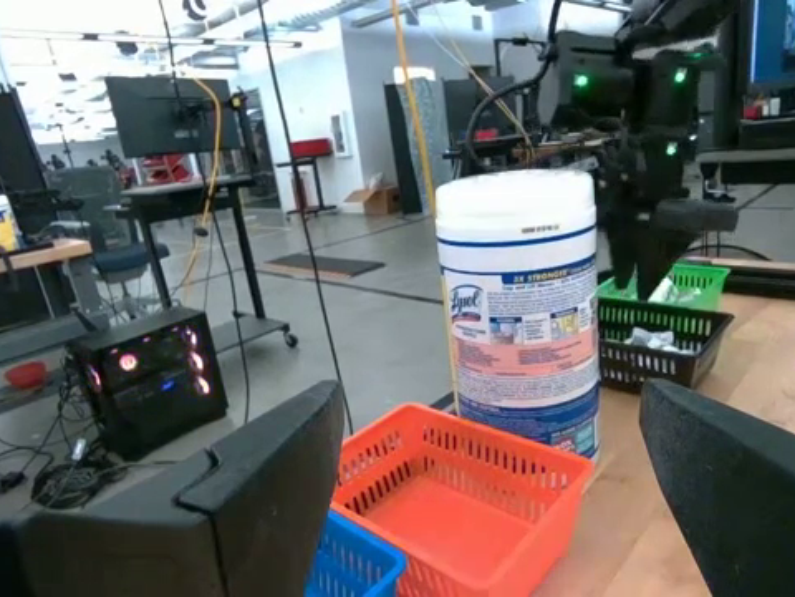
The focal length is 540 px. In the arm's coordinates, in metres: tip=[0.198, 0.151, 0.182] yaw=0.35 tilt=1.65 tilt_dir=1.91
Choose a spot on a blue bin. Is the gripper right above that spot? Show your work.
Blue bin: pixel (360, 564)
Where the gripper would land: below the image
Gap right in the image ≈ -0.070 m
Gap up in the image ≈ 0.126 m
Image right, in the arm's axes = (cos(yaw), sin(yaw)) = (cos(0.35), sin(0.35)) = (0.939, 0.343)
Image up, in the arm's axes = (-sin(yaw), cos(yaw)) = (-0.343, 0.939)
Move = gap right × image right + gap up × image up = -0.070 × (0.939, 0.343) + 0.126 × (-0.343, 0.939) = (-0.109, 0.094) m
Goal = tip + move = (0.198, 0.151) + (-0.109, 0.094) = (0.089, 0.245) m
Distance to move = √((-0.109)² + 0.094²) = 0.144 m
Lined up (within 0.02 m)? 0.144 ≥ 0.02, so no
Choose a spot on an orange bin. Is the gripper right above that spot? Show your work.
Orange bin: pixel (466, 491)
Where the gripper would land: below the image
Gap right in the image ≈ -0.015 m
Gap up in the image ≈ 0.227 m
Image right, in the arm's axes = (cos(yaw), sin(yaw)) = (cos(0.35), sin(0.35)) = (0.939, 0.343)
Image up, in the arm's axes = (-sin(yaw), cos(yaw)) = (-0.343, 0.939)
Move = gap right × image right + gap up × image up = -0.015 × (0.939, 0.343) + 0.227 × (-0.343, 0.939) = (-0.092, 0.208) m
Goal = tip + move = (0.198, 0.151) + (-0.092, 0.208) = (0.106, 0.359) m
Distance to move = √((-0.092)² + 0.208²) = 0.227 m
Lined up (within 0.02 m)? 0.227 ≥ 0.02, so no
